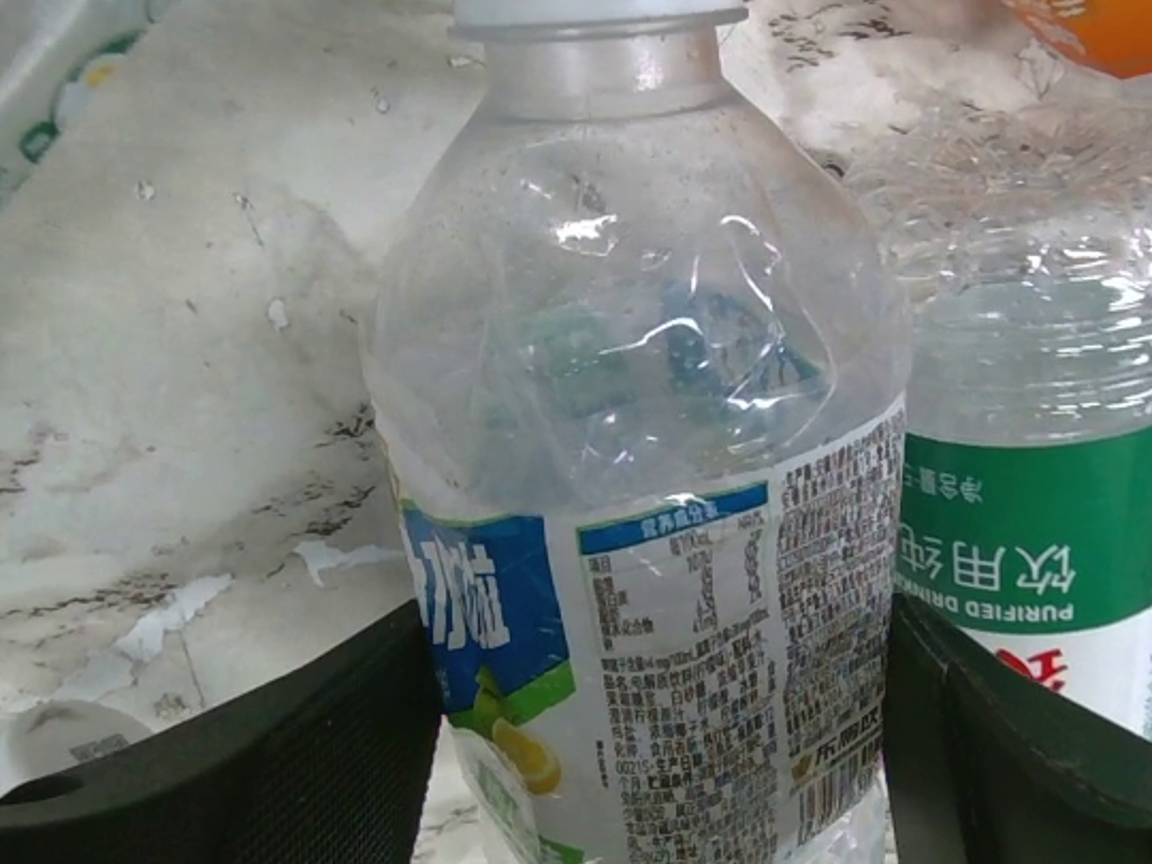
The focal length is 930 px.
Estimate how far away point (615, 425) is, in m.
0.095
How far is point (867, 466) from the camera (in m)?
0.111
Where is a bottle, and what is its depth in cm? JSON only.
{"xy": [638, 336], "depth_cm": 9.4}
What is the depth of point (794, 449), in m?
0.102
